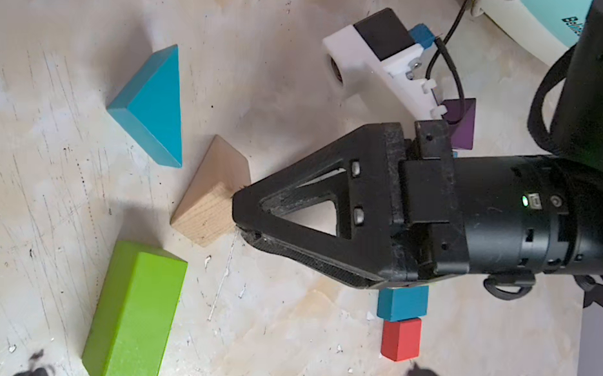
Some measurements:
lens-to-purple block at (464,123) distance: 39.4 centimetres.
camera depth of the spot at pixel (262,246): 25.5 centimetres.
measured depth of the spot at pixel (58,17): 18.1 centimetres.
